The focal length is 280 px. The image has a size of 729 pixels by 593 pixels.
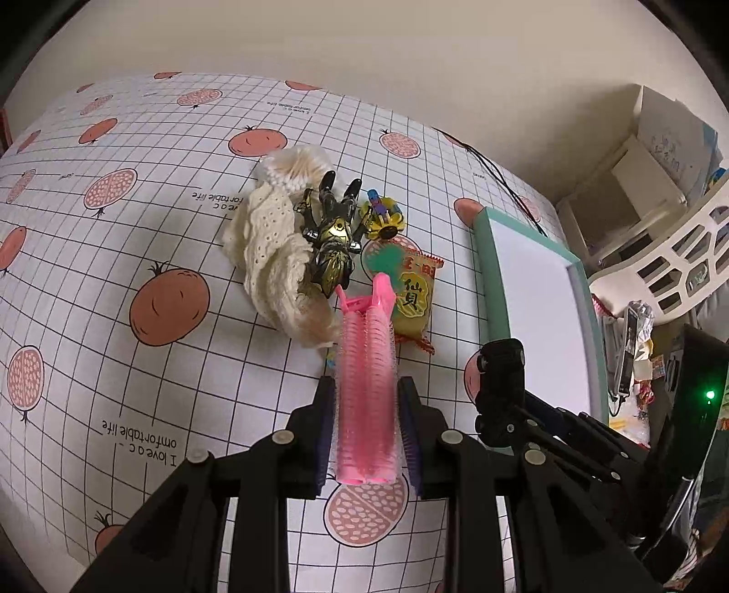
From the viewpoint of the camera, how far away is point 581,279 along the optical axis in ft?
1.165

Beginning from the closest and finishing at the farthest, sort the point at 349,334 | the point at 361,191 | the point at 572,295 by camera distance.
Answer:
the point at 349,334 < the point at 361,191 < the point at 572,295

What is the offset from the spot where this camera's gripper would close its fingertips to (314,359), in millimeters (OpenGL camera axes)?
(-35, 1, -72)

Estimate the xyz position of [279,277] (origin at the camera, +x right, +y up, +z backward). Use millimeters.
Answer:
(-52, 23, -169)

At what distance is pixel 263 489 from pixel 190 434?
13.8 centimetres

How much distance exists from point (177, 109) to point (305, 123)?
201 millimetres

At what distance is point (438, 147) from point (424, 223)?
0.652 feet

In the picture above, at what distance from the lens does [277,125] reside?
0.952ft

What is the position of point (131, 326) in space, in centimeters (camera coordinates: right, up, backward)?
(-17.7, -0.9, -16.0)

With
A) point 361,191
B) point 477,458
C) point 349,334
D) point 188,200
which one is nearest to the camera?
point 477,458

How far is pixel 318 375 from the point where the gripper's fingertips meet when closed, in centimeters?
7.6

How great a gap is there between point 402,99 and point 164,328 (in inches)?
21.40

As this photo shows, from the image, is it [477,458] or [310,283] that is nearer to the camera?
[477,458]

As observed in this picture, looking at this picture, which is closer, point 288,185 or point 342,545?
point 342,545

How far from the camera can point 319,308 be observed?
178mm

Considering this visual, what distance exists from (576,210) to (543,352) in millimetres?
517

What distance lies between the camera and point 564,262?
0.373m

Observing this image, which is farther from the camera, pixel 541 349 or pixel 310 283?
pixel 541 349

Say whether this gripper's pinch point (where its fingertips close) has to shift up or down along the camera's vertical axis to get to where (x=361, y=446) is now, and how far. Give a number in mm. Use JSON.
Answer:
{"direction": "down", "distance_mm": 18}

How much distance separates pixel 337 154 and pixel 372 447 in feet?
1.037

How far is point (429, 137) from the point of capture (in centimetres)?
39.3

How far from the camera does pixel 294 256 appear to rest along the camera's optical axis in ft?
0.556

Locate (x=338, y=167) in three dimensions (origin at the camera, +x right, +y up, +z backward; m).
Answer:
(-0.028, 0.169, -0.289)

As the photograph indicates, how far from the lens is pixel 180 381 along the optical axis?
0.163 meters

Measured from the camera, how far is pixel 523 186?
1.487 ft

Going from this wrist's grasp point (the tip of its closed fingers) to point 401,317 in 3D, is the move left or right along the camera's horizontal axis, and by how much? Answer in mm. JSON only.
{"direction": "right", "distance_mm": 30}

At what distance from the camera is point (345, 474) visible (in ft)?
0.325
